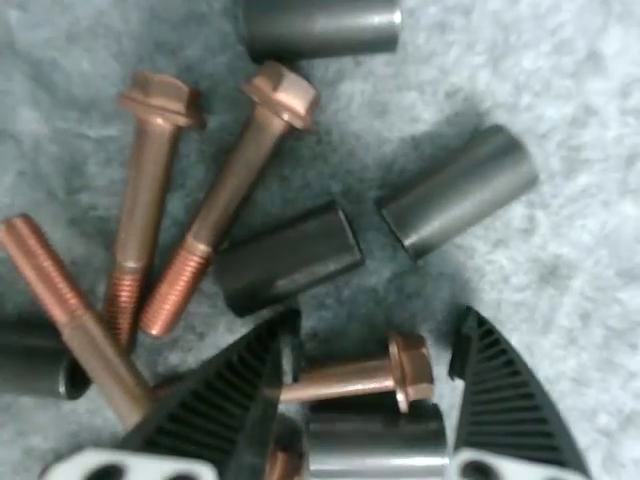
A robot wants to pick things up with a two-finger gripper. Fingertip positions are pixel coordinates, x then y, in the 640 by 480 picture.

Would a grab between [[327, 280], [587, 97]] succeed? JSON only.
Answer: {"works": false, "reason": "blocked"}

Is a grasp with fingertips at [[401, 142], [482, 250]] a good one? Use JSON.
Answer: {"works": true}

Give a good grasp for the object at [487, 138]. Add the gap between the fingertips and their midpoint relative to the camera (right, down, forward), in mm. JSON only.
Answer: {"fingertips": [[405, 120], [494, 262]], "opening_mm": 40, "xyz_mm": [28, -11, 108]}

